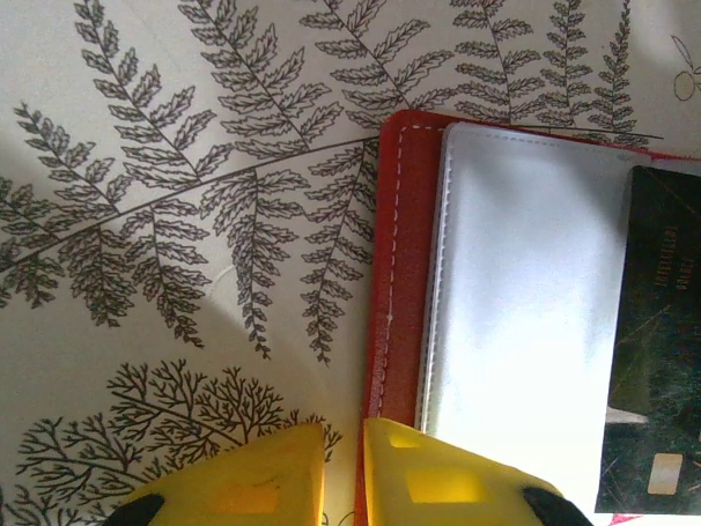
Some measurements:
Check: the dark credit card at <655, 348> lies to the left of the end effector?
no
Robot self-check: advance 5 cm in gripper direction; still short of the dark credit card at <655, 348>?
no
